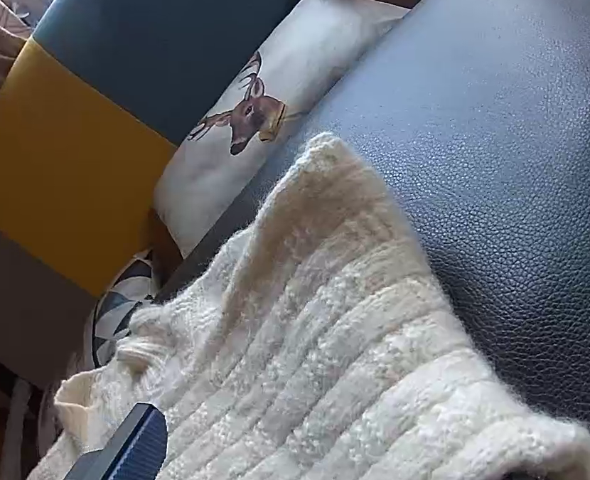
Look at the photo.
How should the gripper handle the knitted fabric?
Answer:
Grip it gently to avoid snagging.
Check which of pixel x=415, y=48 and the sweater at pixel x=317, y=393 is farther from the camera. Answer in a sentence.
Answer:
Between pixel x=415, y=48 and the sweater at pixel x=317, y=393, the more distant from the lens is pixel x=415, y=48.
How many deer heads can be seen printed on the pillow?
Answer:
There is one deer head on the pillow.
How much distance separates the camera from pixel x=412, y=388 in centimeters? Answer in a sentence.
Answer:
The distance between the lens and pixel x=412, y=388 is 11.0 centimetres.
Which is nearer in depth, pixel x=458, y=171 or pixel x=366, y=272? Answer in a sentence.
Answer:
In the depth comparison of pixel x=458, y=171 and pixel x=366, y=272, the closer one is pixel x=366, y=272.
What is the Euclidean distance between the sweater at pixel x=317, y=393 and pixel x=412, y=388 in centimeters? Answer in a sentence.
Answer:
As the crow flies, the sweater at pixel x=317, y=393 to pixel x=412, y=388 is 3.6 centimetres.
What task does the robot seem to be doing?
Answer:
Picking up or handling a knitted garment.
